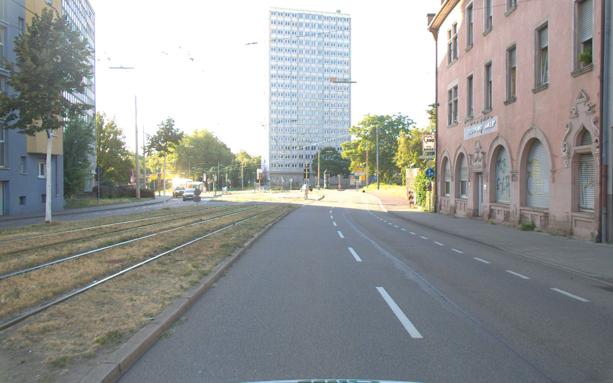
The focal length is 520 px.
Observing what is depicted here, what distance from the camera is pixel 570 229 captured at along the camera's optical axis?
643 inches

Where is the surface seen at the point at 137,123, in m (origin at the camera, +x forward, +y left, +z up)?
(60.34, 20.37, 7.28)

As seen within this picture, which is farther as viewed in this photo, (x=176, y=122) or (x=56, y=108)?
(x=176, y=122)

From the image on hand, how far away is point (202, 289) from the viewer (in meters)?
7.57

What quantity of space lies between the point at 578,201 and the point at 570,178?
75cm

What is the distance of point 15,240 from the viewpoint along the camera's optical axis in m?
14.2

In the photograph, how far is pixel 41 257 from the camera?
10117 millimetres

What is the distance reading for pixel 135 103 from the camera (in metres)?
60.1

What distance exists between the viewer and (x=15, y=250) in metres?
11.5

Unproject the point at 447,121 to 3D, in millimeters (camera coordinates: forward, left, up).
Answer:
(31884, -8435, 3927)

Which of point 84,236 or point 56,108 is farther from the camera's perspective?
point 56,108

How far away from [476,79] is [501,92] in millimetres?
3794

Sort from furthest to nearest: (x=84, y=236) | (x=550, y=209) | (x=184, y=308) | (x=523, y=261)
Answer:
(x=550, y=209)
(x=84, y=236)
(x=523, y=261)
(x=184, y=308)

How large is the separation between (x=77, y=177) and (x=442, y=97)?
2837cm

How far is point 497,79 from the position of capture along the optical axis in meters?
23.0

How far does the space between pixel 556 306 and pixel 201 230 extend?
39.6 feet

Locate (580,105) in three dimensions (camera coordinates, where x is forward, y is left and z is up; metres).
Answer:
(15.66, -8.18, 2.41)

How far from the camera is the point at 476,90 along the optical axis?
85.4 feet

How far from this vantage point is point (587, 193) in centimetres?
1577

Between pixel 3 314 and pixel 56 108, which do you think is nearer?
pixel 3 314

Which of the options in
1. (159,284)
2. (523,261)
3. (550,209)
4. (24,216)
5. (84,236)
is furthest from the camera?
(24,216)

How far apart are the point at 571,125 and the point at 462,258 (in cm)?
676

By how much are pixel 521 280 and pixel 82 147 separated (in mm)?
39050
